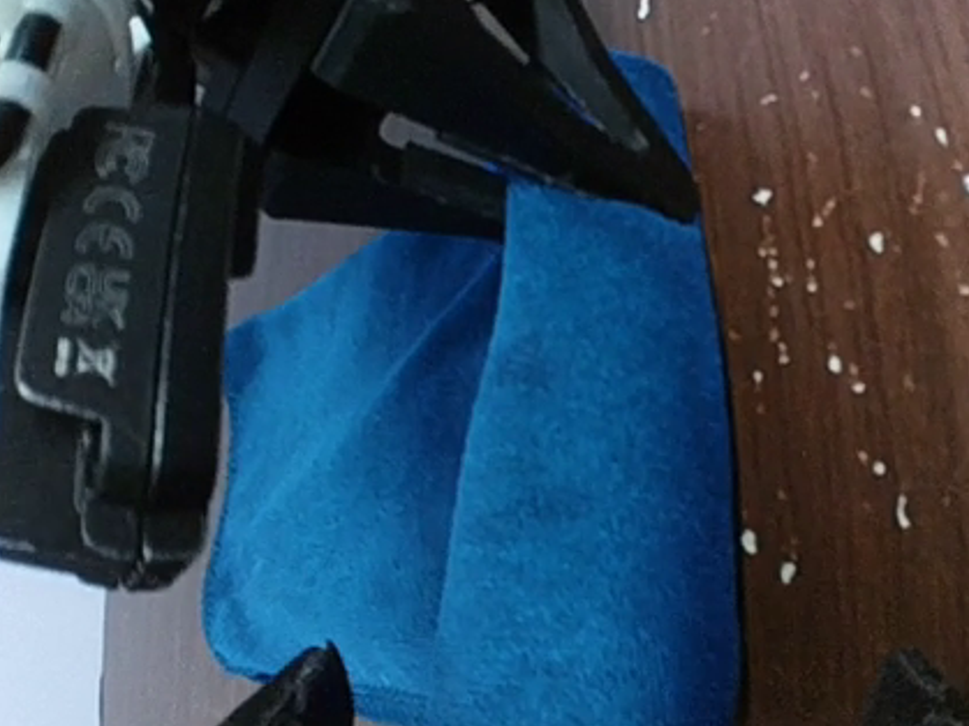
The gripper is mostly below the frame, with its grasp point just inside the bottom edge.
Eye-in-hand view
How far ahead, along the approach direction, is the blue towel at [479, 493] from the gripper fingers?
approximately 34mm
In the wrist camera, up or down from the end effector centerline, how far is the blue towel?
up: 8mm
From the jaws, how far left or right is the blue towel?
left: 21mm
